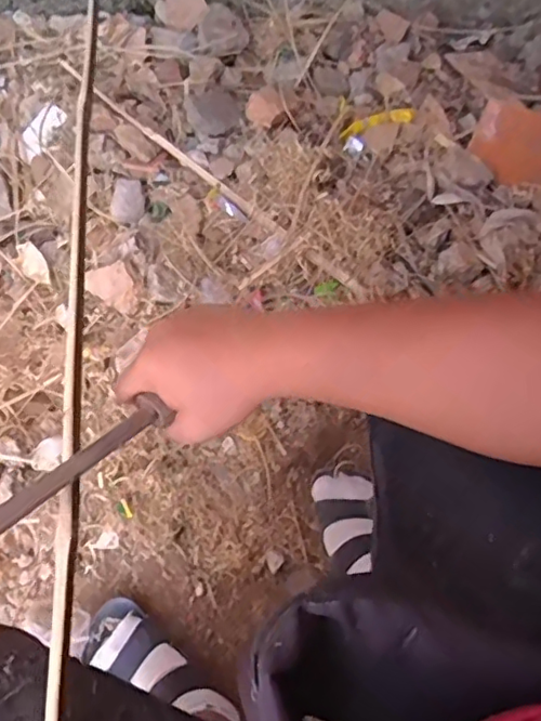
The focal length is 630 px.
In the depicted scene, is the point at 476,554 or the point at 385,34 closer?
the point at 476,554

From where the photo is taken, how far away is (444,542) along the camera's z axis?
443 millimetres

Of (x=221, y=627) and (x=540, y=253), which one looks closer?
(x=221, y=627)

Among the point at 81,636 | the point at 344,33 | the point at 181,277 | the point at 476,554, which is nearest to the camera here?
the point at 476,554

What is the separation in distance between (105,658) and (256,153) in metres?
0.73

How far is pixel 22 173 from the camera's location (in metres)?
0.99

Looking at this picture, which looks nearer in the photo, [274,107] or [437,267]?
[437,267]

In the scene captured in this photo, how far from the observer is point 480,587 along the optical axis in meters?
0.42

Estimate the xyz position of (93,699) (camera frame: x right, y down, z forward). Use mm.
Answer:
(-114, 216, 402)

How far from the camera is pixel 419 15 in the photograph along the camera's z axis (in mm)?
1167

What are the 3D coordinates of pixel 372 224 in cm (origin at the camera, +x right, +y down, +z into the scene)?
(14.5, -19.7, 91.1)

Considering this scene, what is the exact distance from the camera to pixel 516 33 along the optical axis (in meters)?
1.18

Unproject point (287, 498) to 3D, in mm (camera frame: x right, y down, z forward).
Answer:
(20, 180, 836)

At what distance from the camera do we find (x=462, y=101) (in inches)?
42.99

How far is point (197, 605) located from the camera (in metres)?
0.78

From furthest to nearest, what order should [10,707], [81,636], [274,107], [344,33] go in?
1. [344,33]
2. [274,107]
3. [81,636]
4. [10,707]

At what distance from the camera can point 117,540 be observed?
2.576 ft

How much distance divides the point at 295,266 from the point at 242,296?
89 mm

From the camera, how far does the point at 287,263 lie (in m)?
0.91

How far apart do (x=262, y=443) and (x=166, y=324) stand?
0.42 metres

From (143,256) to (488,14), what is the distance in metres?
0.86

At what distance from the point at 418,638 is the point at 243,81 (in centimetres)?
101.8

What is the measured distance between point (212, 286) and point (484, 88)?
0.62 m
